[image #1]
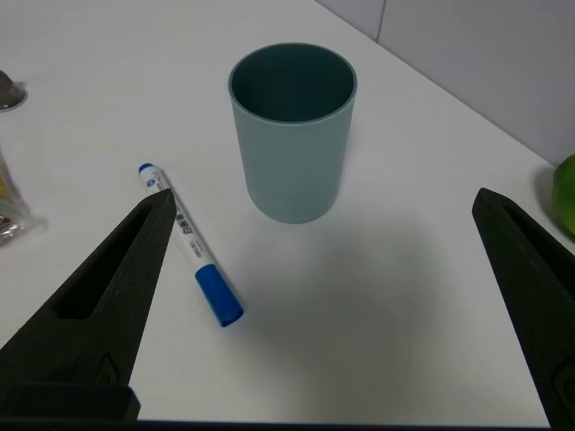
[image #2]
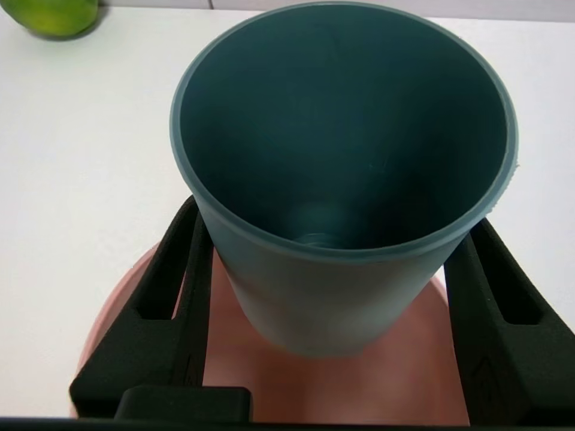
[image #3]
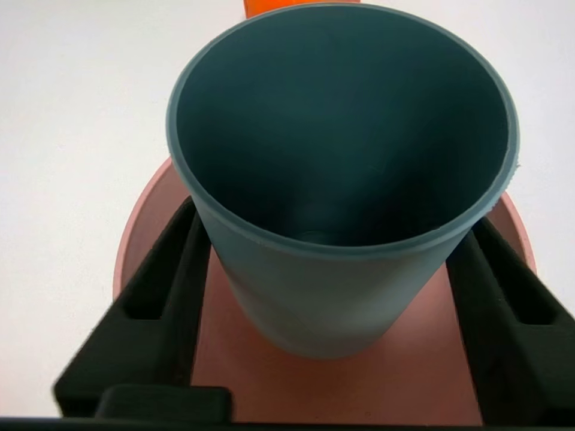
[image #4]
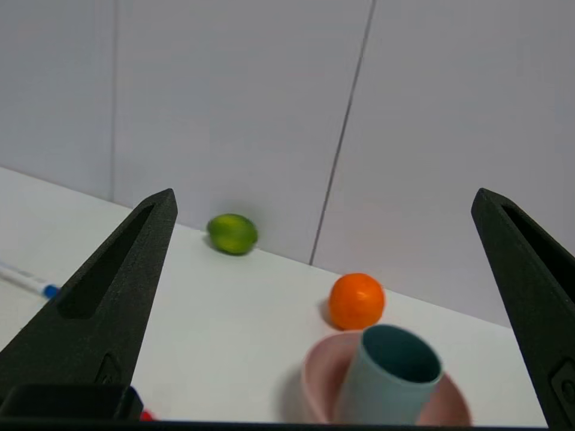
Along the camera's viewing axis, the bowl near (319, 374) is 385 mm out.
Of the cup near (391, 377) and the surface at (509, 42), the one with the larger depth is the surface at (509, 42).
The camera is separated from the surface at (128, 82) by 671 mm.
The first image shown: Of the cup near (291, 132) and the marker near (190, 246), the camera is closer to the cup.
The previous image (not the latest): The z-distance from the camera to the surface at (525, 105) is 264 mm.
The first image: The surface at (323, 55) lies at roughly 245 mm from the camera.
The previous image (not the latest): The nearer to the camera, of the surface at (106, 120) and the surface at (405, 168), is the surface at (405, 168).
